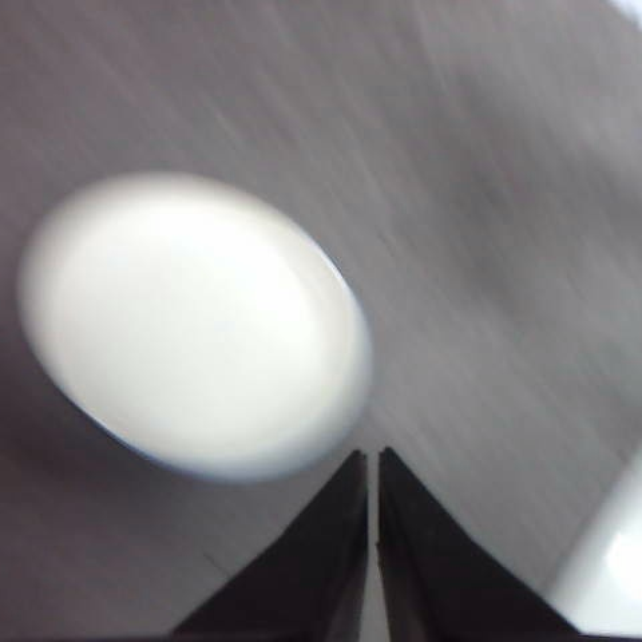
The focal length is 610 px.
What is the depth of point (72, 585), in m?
0.321
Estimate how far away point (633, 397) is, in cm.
52.1
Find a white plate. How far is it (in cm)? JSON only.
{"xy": [190, 321], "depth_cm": 40.3}
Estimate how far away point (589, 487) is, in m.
0.459
